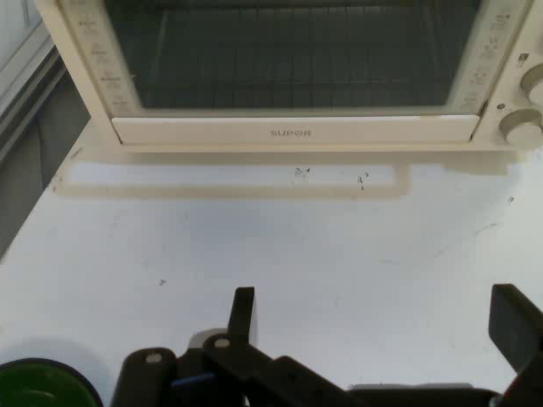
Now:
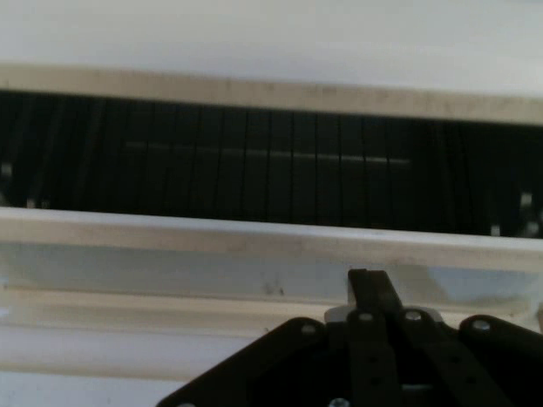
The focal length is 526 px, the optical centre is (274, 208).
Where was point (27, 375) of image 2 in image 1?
[130, 201]
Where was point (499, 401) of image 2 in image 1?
on the gripper
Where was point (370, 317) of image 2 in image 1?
on the gripper
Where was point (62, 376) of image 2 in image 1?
[155, 201]
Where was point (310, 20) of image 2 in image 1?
out of view
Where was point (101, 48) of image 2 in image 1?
out of view
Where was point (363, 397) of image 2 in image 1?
on the gripper
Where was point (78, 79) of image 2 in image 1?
out of view
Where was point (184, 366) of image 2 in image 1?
[241, 192]
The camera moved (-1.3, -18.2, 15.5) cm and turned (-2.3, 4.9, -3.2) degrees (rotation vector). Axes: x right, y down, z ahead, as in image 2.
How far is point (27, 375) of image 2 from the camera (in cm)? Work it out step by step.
Same point in image 1: (130, 201)
Lens distortion: small
Corrected for the turn = (130, 201) rotated by (2.3, -4.9, 3.2) degrees = (81, 170)
Shift in y = 170 - 375 = -205 px
Pixels from centre = 170 - 208 = -38 px
Depth = (focal length · move down - pixels from centre · move ahead) / shift = (526 · (-18.2) - (-38) · 15.5) / (-205) = (-9573.2 - (-589)) / (-205) = -8984.2 / (-205) = 43.8 cm
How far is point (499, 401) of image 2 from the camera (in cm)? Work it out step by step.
Same point in image 1: it moves with the camera, so can't triangulate
Estimated depth ≈ 9.6 cm
